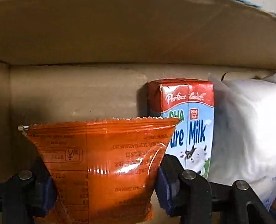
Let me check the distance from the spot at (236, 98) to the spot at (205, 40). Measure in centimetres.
Approx. 5.7 cm

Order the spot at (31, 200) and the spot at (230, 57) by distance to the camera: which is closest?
The spot at (31, 200)

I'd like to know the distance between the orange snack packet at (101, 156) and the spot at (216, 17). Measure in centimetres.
Approx. 7.9 cm

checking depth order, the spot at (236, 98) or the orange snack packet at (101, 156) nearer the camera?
The orange snack packet at (101, 156)

